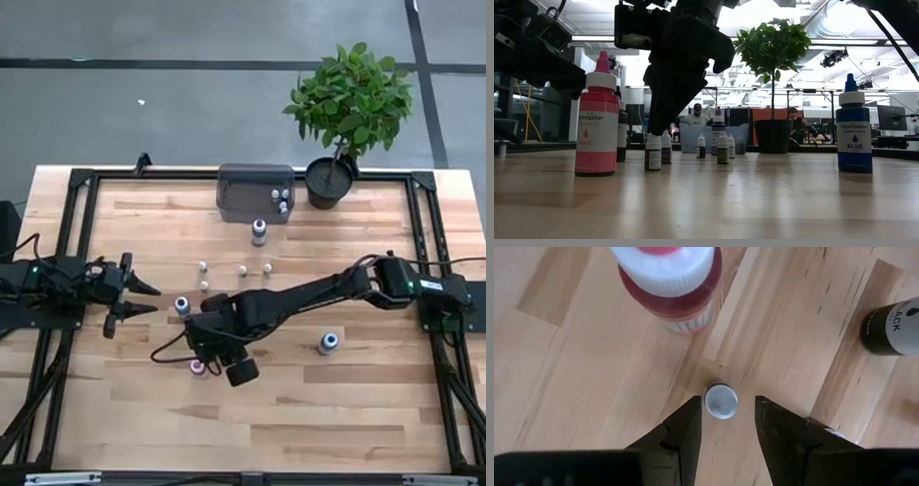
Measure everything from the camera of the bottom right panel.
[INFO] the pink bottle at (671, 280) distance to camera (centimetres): 5.8
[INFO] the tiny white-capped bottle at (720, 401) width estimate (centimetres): 1.9
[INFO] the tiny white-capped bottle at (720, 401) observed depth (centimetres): 11.4
